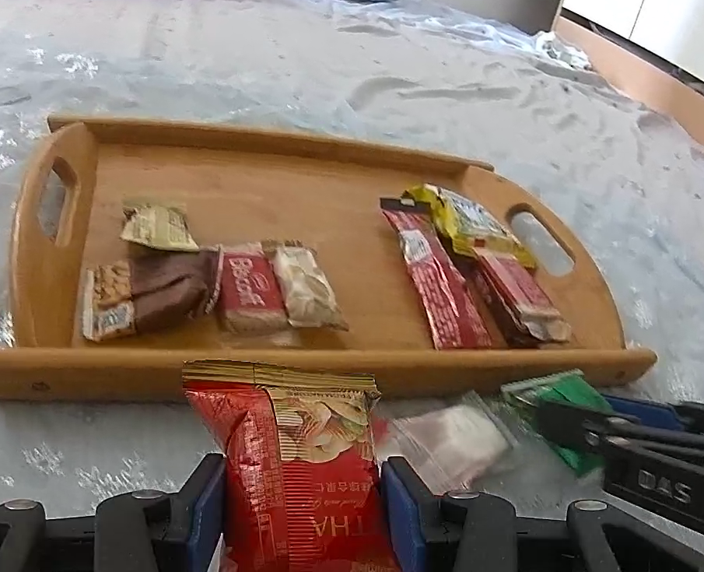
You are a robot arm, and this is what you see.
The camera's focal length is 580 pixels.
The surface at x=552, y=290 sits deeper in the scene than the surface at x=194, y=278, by 0.123 meters.
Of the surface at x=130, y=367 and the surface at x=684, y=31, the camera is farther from the surface at x=684, y=31.
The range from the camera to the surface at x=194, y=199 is 0.370 meters.
